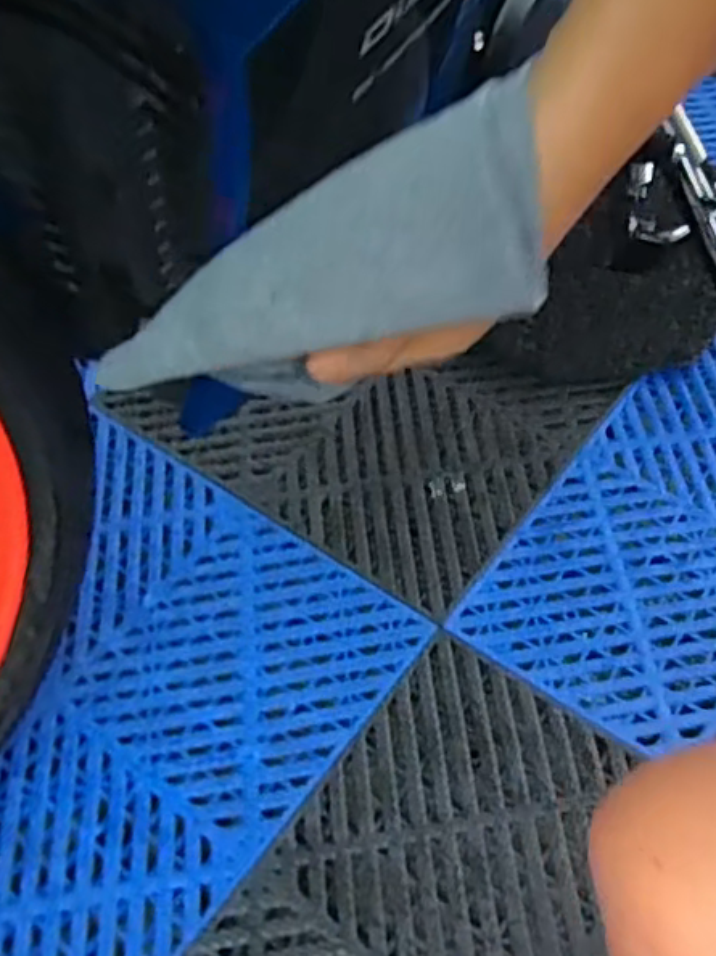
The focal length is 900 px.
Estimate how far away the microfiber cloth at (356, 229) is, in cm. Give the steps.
Edge pixels: (97, 365), (548, 279)
Real span: about 19.6 cm
Span in the image = sqrt((548 - 97)^2 + (365 - 279)^2) = 459 px
Distance from the camera = focal length * real span / span in the image = 900 * 19.6 / 459 = 38.4 cm
